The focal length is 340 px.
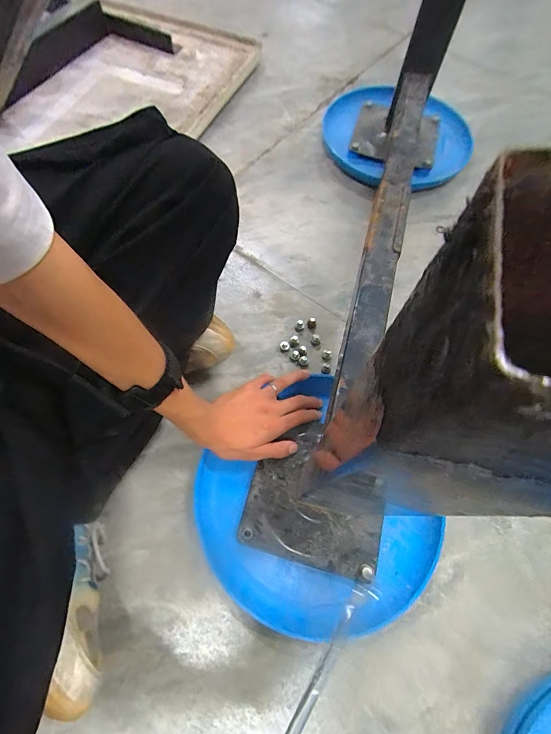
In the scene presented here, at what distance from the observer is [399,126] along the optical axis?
0.532m

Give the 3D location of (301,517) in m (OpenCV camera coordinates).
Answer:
(0.030, 0.175, 0.397)

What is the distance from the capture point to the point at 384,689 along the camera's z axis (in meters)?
0.367

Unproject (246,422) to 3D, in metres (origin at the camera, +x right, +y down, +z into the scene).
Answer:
(-0.035, 0.068, 0.417)

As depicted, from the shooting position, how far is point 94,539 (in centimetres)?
38.1

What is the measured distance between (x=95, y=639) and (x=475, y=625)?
1.352 ft

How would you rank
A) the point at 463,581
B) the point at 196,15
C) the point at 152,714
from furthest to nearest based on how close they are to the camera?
the point at 196,15
the point at 463,581
the point at 152,714

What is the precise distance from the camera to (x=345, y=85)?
80.7 cm

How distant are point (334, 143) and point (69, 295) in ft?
2.648

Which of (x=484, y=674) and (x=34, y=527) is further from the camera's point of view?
(x=484, y=674)

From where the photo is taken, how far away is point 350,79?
2.607 feet

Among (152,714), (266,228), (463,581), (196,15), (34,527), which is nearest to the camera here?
(34,527)

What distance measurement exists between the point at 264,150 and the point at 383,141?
24.1 cm

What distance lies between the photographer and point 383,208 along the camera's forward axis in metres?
0.459

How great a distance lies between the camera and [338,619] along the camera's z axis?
371mm

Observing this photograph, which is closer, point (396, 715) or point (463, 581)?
point (396, 715)

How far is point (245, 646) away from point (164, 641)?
0.291 feet

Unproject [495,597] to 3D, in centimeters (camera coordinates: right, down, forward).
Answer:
(26.1, 27.4, 40.6)

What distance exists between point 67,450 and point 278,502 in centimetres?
24.2

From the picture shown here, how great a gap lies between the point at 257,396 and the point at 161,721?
0.351 metres

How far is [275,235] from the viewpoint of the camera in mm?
611

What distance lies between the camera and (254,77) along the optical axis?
0.800m
